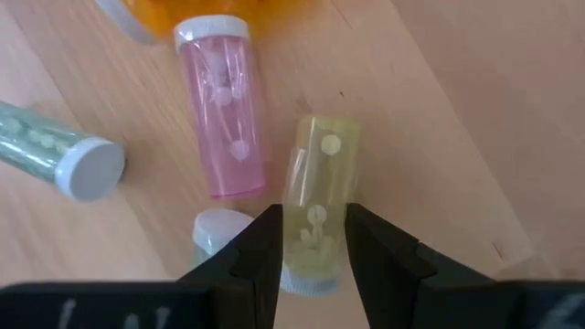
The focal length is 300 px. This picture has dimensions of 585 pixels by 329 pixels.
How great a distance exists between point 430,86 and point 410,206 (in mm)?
47

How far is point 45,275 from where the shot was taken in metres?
0.147

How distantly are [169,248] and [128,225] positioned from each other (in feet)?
0.073

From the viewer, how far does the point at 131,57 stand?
0.126 metres

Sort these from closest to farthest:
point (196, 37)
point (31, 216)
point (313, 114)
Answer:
point (196, 37) → point (313, 114) → point (31, 216)

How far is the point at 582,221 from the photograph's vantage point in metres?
0.111

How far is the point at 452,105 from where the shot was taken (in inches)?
4.40

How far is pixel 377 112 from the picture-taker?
0.116m

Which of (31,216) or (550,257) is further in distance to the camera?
(31,216)

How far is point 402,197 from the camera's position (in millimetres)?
119

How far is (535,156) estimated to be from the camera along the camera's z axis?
0.361ft

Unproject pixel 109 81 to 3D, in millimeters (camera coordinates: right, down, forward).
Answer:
(-80, -37, 129)

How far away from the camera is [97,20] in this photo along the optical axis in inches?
4.94

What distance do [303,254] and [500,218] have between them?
7.8cm

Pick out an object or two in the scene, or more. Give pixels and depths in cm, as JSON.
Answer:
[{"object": "pale yellow-green translucent pill bottle", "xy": [314, 206], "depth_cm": 10.7}, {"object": "teal bottle", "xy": [55, 150], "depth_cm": 11.1}, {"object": "white cap", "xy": [213, 29], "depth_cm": 9.7}]

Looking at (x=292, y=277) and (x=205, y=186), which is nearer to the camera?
(x=292, y=277)

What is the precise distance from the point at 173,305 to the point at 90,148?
0.342 feet

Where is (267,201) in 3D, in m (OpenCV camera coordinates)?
(-0.010, 0.015, 0.126)
